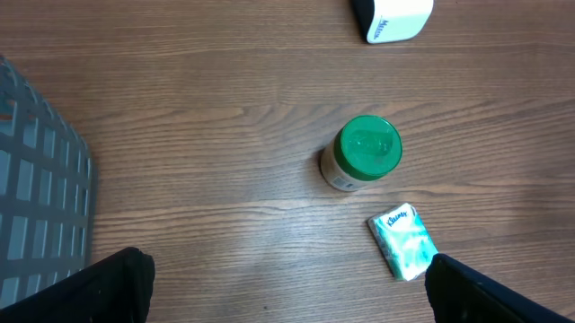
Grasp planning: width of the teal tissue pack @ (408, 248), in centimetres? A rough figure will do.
6
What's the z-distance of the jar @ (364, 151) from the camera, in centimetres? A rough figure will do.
29
